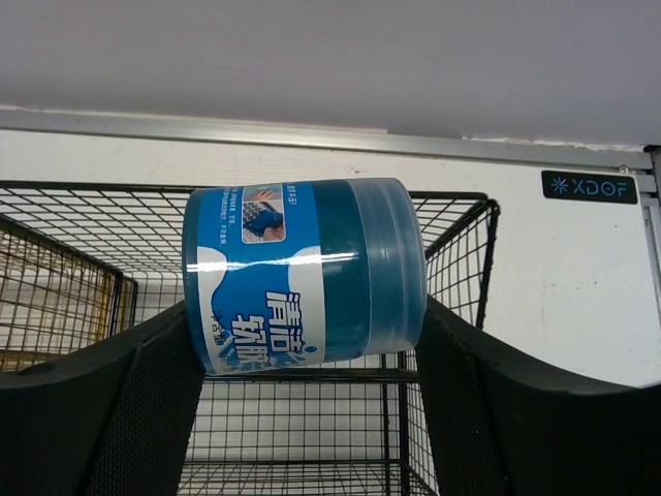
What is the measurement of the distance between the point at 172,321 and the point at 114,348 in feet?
0.070

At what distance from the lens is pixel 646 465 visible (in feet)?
0.146

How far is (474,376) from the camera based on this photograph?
86 mm

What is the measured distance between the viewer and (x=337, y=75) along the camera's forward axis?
0.373m

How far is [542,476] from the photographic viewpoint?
0.063m

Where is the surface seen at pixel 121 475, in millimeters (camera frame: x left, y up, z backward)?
(43, -45, -82)

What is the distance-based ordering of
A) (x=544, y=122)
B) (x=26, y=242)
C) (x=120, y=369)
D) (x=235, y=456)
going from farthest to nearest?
(x=544, y=122) > (x=235, y=456) > (x=26, y=242) > (x=120, y=369)

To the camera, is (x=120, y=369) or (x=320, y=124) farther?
(x=320, y=124)

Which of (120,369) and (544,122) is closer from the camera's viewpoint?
(120,369)

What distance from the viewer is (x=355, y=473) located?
36.2cm

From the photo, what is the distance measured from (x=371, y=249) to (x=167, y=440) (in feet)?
0.243

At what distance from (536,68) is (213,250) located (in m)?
0.363

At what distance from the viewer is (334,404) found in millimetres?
376

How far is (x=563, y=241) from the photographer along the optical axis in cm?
43.2

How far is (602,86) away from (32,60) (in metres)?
0.524

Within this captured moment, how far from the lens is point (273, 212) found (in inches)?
4.54

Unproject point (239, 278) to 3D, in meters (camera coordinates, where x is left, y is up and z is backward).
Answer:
(0.024, -0.006, -0.107)

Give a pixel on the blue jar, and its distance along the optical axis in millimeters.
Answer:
(300, 274), 109 millimeters
